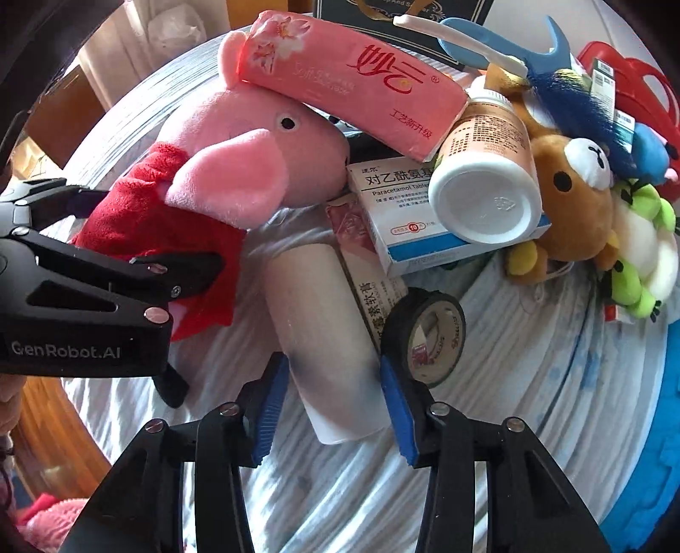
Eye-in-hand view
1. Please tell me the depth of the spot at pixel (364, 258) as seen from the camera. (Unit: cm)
About 14.0 centimetres.
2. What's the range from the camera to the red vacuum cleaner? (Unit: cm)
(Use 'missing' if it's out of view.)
missing
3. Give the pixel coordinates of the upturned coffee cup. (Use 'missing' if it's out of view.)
missing
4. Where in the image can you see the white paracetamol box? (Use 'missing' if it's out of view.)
(399, 212)
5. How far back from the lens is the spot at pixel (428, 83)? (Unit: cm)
About 7.6 centimetres.
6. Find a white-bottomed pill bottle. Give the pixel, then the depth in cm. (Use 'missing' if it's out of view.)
(485, 187), 8.0 centimetres
